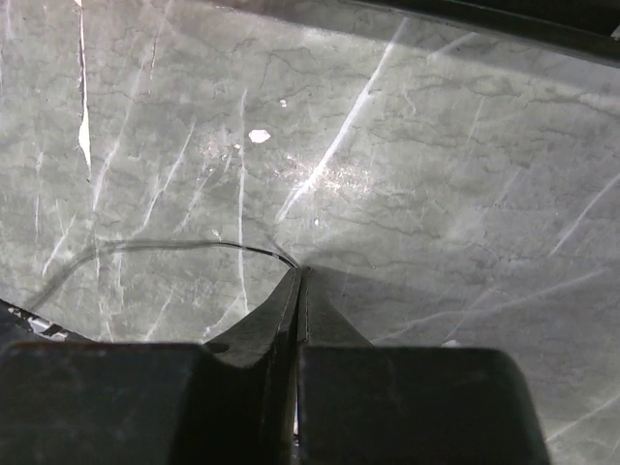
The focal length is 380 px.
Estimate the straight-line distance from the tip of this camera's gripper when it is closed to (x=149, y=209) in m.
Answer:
0.077

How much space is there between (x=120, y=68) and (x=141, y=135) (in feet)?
0.088

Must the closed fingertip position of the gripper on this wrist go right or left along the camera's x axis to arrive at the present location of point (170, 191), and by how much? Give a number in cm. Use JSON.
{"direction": "left", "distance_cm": 5.8}

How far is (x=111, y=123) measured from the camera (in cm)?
16.2

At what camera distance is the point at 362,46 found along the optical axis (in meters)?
0.119

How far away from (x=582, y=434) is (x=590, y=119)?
4.26 inches

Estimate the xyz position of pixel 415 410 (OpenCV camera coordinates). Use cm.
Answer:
(0.8, 1.4, 3.0)

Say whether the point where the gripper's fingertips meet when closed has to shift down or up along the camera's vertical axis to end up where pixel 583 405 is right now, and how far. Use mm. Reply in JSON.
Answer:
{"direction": "down", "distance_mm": 42}

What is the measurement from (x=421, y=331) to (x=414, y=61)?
9.4 cm

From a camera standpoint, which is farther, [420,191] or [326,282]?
[326,282]

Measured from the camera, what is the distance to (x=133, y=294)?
190 mm

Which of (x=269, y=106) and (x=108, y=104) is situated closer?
(x=269, y=106)

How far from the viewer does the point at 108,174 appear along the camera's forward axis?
0.171 metres

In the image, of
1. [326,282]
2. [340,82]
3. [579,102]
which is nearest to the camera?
[579,102]

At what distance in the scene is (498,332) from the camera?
132mm

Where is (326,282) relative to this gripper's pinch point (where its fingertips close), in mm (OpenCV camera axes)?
(9, 2, 0)

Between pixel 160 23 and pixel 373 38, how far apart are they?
3.19 inches

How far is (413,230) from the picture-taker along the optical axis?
0.431 ft

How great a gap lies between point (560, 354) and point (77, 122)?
0.700ft

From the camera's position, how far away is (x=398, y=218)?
0.132 metres

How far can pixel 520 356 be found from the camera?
132mm

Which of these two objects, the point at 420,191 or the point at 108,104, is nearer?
the point at 420,191

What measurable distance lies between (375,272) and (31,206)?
18.2cm

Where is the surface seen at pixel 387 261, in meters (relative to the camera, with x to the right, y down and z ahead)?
(0.026, 0.011, 0.138)

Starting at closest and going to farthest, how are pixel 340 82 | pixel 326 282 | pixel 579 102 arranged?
pixel 579 102
pixel 340 82
pixel 326 282

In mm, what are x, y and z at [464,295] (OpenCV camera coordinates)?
(51, 23, 132)

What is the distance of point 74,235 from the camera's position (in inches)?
7.56
